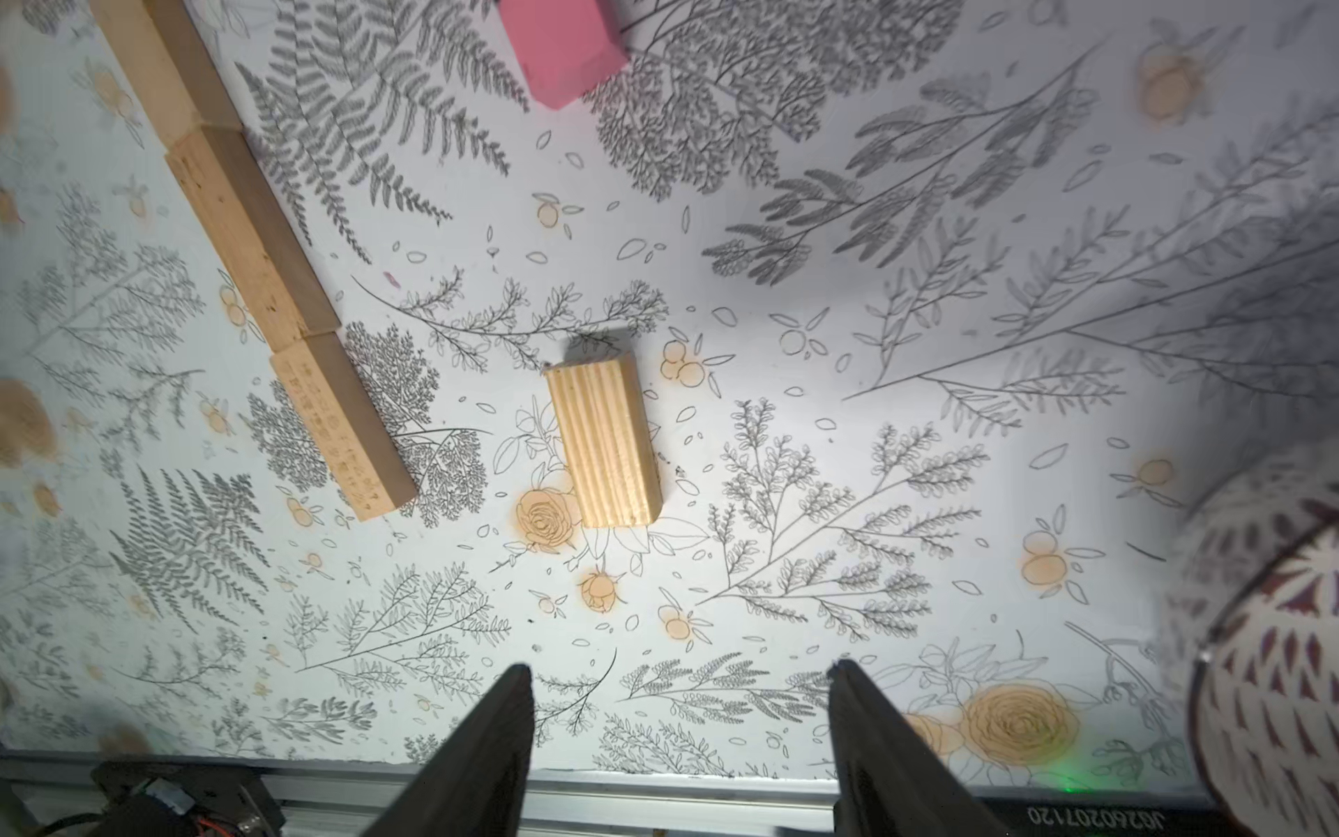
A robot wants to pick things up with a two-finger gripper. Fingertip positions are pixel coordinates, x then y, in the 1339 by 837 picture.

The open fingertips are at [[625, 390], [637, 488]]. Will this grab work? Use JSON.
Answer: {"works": false, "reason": "too_narrow"}

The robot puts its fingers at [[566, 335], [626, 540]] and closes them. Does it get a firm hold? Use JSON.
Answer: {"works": true}

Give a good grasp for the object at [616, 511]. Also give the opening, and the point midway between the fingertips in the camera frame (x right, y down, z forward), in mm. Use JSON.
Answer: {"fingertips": [[550, 447], [675, 437]], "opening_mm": 53, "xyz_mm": [-26, 8, 183]}

